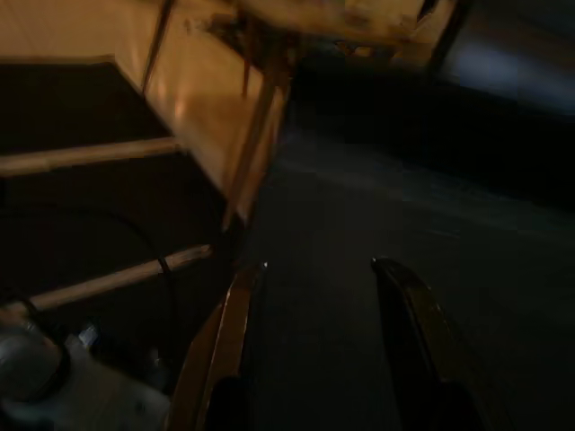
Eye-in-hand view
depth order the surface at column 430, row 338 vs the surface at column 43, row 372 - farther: surface at column 43, row 372
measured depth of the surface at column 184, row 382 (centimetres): 6.7
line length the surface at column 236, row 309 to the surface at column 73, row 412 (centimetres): 33.9
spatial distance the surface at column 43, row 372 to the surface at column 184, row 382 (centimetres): 30.5
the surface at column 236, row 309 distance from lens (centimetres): 8.1
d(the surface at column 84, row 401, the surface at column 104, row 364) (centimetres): 4.3
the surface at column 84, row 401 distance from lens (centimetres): 33.0
